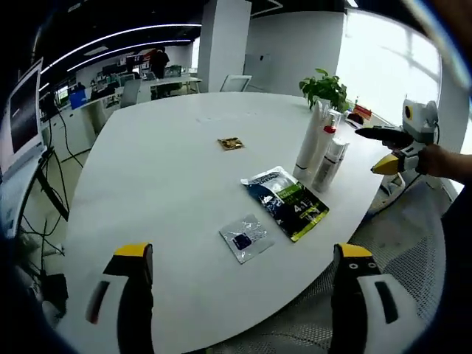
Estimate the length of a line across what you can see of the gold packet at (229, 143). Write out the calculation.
Real size ≈ 6.0 cm
Edge pixels: (221, 145), (241, 142)
Apparent size = √((241 − 221)² + (145 − 142)²) = 20 px
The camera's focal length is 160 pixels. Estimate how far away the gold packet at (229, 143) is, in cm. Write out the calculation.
Distance from the camera = focal length × real size ÷ apparent size = 160 × 6.0 ÷ 20 = 48.0 cm
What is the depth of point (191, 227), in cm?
23.0
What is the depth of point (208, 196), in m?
0.28
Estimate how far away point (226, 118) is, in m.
0.61
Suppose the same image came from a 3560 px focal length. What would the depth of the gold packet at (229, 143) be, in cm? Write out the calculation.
Distance from the camera = focal length × real size ÷ apparent size = 3560 × 6.0 ÷ 20 = 1068.0 cm
